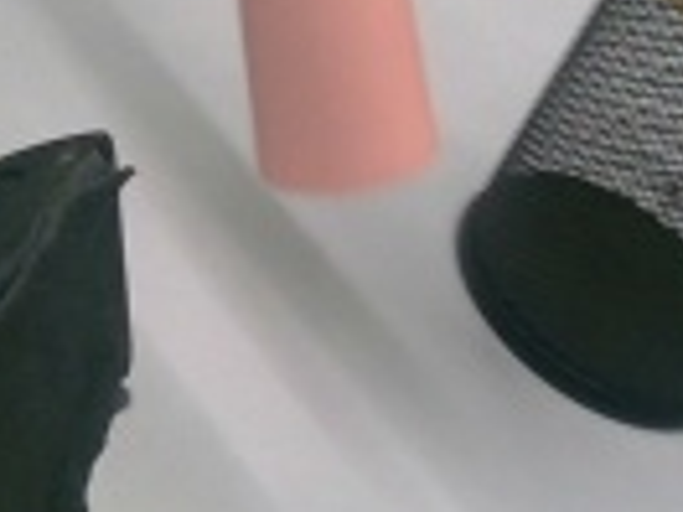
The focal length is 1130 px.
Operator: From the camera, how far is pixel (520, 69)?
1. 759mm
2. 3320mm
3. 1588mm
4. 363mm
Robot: 4
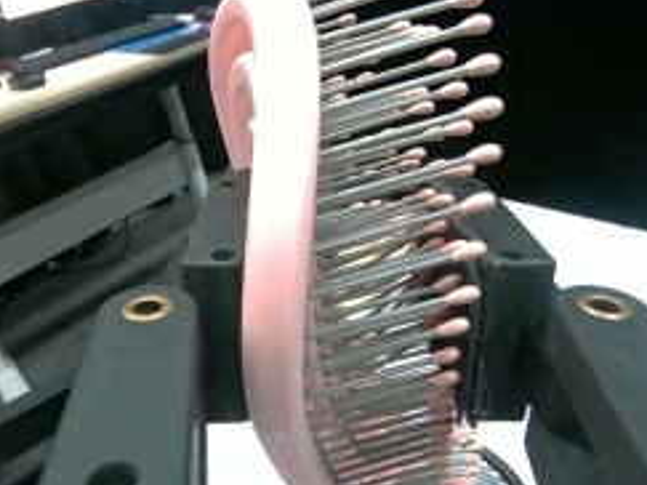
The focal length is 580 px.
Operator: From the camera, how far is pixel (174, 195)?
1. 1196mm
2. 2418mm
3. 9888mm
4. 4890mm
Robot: 2
